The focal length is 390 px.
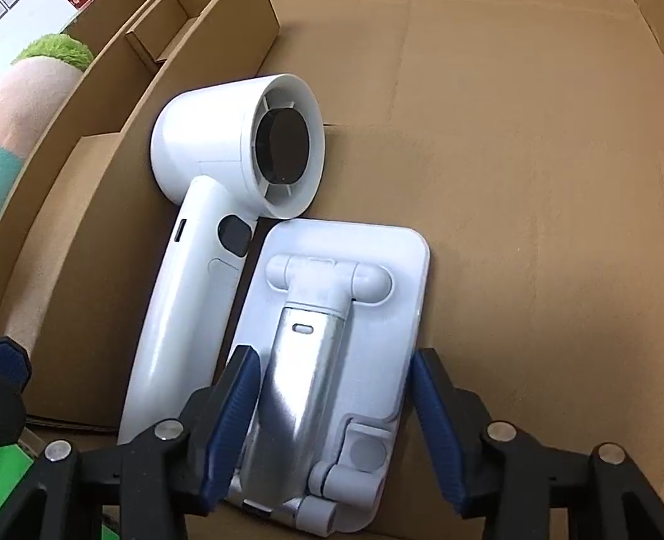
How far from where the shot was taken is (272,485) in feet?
0.328

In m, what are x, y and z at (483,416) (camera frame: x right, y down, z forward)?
(0.035, 0.035, 0.082)

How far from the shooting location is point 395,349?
0.113 m

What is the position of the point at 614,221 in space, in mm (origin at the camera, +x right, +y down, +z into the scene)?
(108, -17, 119)

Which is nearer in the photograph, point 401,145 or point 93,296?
point 93,296

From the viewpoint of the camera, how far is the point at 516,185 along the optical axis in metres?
0.137

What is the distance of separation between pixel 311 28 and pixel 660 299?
245 millimetres

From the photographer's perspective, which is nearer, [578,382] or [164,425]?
[164,425]

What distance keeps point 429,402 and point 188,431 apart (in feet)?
0.195

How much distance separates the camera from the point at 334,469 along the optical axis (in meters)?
0.102

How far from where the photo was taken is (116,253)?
0.131 metres

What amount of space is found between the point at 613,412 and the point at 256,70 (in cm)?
24.4

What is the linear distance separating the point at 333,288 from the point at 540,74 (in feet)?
0.488

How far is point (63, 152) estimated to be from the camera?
161 mm

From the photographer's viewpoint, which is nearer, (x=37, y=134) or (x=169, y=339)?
(x=169, y=339)

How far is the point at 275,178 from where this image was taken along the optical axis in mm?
134

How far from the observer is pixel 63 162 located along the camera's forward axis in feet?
0.531

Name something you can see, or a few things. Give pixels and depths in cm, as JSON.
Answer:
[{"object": "hand fan", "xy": [230, 209], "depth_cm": 12.9}, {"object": "white phone stand", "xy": [331, 373], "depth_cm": 11.0}]
